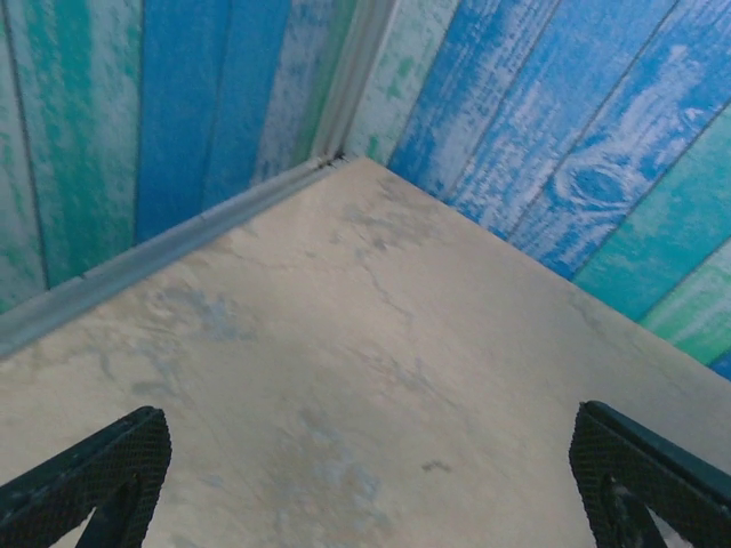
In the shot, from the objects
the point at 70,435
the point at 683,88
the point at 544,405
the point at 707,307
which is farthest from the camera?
the point at 707,307

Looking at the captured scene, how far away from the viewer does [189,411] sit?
0.28 m

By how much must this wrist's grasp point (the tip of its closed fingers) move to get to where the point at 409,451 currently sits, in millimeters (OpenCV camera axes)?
(29, 92, 219)

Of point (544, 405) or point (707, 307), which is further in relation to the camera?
point (707, 307)

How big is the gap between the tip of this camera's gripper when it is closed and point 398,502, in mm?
222

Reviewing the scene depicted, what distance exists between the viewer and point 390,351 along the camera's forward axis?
374 millimetres

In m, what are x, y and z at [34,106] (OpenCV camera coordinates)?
(-0.197, -0.099, 0.261)

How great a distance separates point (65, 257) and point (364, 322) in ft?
0.81

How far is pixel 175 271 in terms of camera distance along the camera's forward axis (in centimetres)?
35.6

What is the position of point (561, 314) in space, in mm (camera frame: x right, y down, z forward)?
(217, 45, 497)

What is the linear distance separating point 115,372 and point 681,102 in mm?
551

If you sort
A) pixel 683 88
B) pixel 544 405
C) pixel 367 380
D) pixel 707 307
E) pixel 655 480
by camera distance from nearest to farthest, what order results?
pixel 655 480 < pixel 367 380 < pixel 544 405 < pixel 683 88 < pixel 707 307

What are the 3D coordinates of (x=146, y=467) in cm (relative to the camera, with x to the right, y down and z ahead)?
(-4.4, 3.8, 8.7)

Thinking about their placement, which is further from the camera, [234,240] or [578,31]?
[578,31]

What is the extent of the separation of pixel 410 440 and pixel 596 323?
30.3 cm

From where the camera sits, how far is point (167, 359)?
0.30 meters

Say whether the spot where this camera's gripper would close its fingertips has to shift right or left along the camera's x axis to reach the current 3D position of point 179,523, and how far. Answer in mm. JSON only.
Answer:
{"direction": "left", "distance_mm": 102}

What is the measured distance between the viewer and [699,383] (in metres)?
0.49

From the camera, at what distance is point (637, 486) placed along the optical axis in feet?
0.24

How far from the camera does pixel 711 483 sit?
0.198 feet

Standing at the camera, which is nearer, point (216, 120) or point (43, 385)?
point (43, 385)

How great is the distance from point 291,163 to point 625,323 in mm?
463

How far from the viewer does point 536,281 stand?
527mm

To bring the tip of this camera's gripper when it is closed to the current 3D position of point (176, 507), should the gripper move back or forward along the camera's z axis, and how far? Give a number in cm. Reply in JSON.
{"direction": "forward", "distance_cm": 14.7}

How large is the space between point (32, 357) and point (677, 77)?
0.59m

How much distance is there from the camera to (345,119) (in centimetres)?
59.2

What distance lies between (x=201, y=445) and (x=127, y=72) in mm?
252
